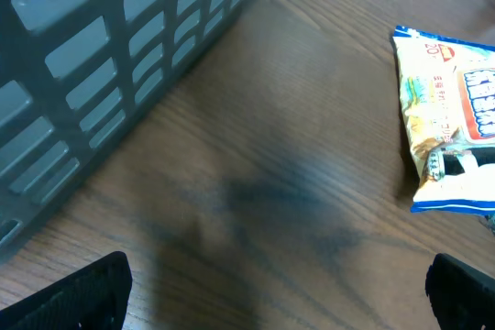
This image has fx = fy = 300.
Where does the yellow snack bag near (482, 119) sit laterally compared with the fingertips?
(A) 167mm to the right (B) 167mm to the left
(A) 167mm to the right
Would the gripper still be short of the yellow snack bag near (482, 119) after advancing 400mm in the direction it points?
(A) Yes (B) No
(B) No
